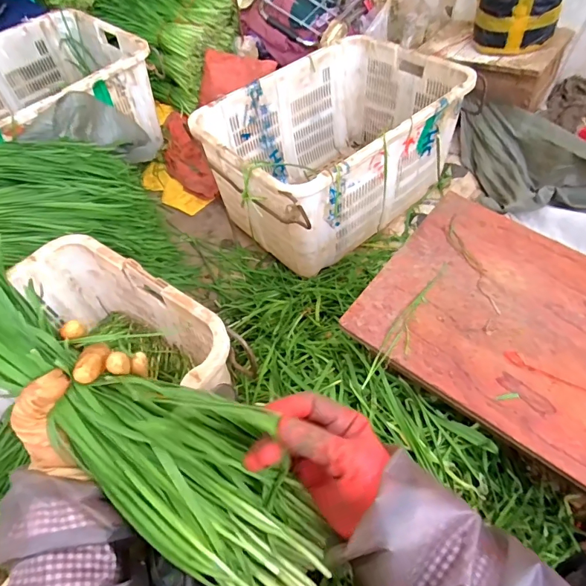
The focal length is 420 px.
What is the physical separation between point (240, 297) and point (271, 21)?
3.677 feet

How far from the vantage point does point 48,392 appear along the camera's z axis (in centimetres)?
32.8

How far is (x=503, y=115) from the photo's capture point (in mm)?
1397

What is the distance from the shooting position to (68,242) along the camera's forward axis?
814 millimetres

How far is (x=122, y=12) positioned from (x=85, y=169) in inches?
38.60

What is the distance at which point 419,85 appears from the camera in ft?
4.290

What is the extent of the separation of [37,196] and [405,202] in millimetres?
987

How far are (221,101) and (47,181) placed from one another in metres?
0.505

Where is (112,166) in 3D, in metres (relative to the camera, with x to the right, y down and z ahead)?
(-0.480, -0.338, 1.108)

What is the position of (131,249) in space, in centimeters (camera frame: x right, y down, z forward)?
(-40.8, -11.0, 105.0)

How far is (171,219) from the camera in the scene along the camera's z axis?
135.7 centimetres

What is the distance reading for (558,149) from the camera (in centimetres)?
126.9

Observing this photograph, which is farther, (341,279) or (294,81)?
(294,81)

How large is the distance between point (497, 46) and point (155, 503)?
5.227ft

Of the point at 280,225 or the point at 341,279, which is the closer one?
the point at 280,225

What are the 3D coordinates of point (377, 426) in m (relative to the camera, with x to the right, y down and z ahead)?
(0.120, 0.190, 0.592)

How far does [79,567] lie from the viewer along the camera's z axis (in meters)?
0.315

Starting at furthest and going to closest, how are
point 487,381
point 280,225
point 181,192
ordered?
point 181,192 > point 280,225 > point 487,381

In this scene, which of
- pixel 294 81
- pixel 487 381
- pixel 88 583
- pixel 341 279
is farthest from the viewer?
pixel 294 81

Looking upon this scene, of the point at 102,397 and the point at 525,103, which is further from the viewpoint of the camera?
the point at 525,103

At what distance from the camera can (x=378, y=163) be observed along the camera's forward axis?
1020 millimetres

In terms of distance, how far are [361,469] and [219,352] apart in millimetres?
380

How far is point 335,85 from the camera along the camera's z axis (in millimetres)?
1414
